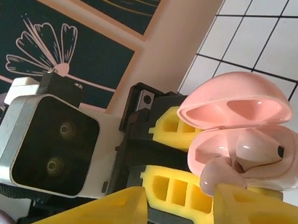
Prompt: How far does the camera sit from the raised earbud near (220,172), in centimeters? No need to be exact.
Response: 10 cm

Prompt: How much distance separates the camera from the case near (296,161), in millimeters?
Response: 95 mm

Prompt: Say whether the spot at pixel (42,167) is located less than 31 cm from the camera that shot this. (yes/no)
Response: yes

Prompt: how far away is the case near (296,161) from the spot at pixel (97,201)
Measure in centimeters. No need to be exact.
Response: 7 cm

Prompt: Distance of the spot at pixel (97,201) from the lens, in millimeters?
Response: 81 mm

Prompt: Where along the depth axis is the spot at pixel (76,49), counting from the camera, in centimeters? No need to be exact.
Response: 65 cm

